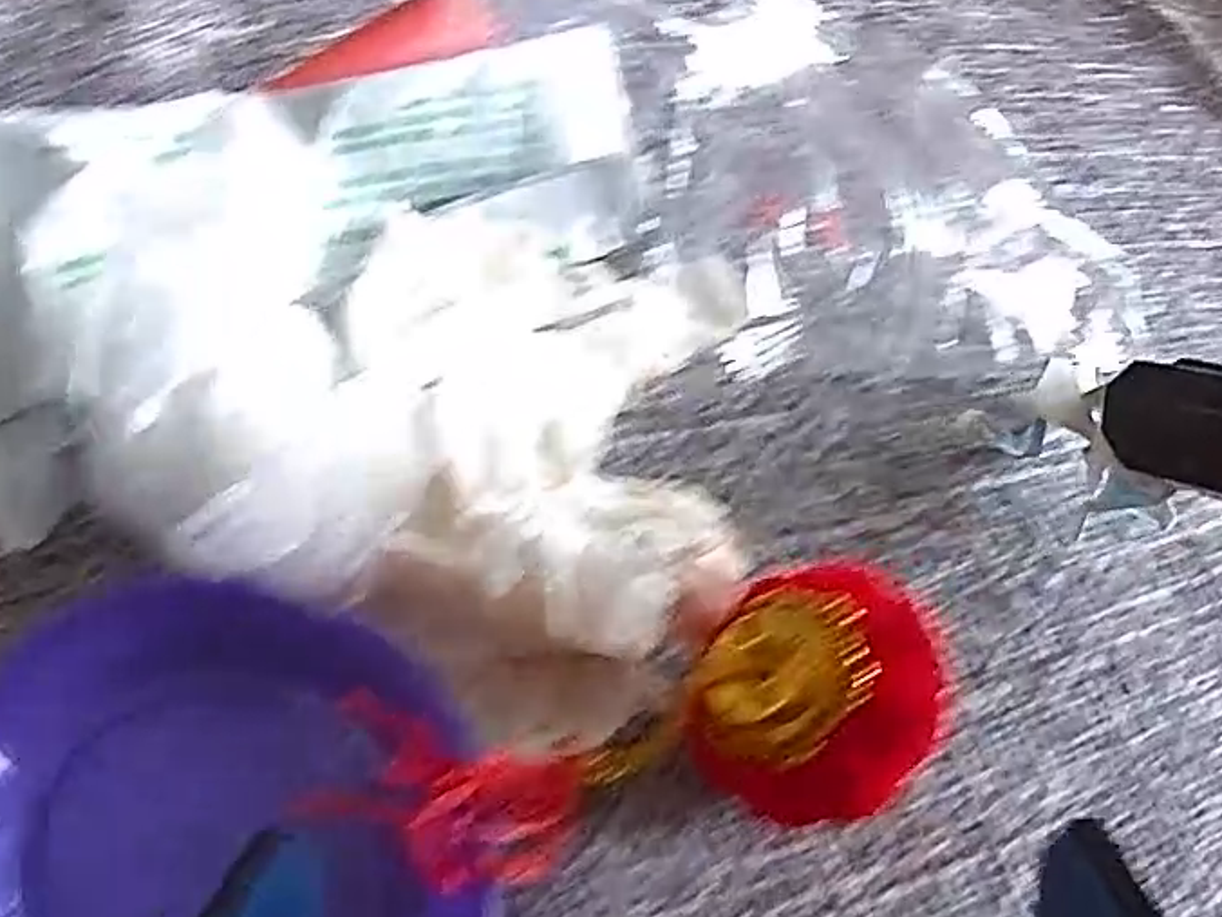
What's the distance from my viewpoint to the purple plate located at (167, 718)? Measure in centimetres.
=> 14.4
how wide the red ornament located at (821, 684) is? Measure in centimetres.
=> 3.2
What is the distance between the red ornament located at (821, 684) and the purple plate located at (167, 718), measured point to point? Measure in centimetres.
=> 9.1
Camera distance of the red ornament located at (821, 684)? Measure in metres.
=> 0.140
